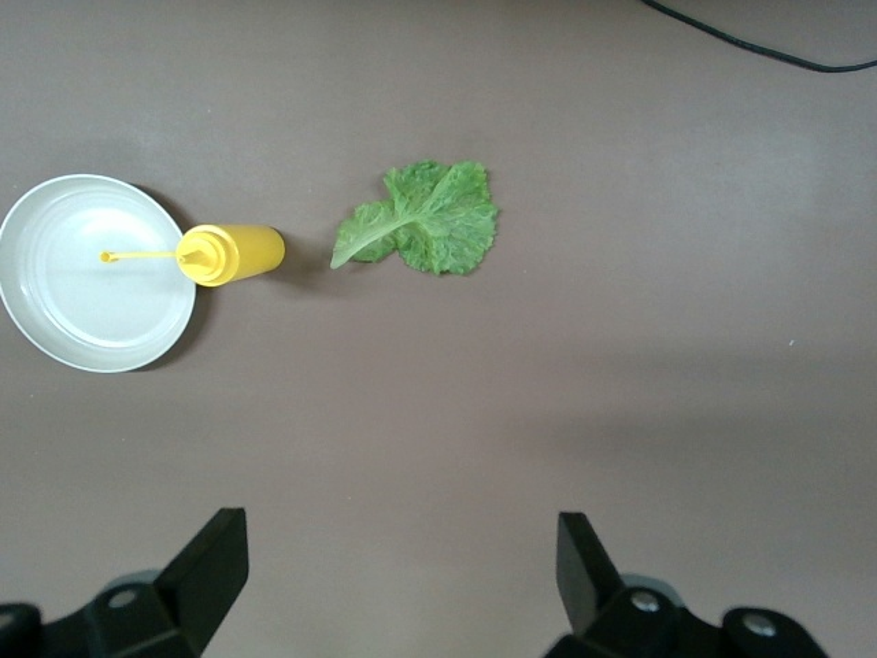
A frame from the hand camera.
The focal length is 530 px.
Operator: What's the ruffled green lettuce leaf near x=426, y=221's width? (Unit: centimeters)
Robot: About 14.3 cm.
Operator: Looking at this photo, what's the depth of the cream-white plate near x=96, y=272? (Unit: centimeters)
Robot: Roughly 54.5 cm from the viewpoint.
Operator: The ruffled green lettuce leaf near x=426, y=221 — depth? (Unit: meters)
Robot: Its depth is about 0.517 m.
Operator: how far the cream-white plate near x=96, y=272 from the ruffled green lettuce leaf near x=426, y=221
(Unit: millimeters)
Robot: That's roughly 348 mm.
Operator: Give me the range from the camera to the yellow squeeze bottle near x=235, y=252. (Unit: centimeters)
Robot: The camera is 41.4 cm from the yellow squeeze bottle near x=235, y=252.
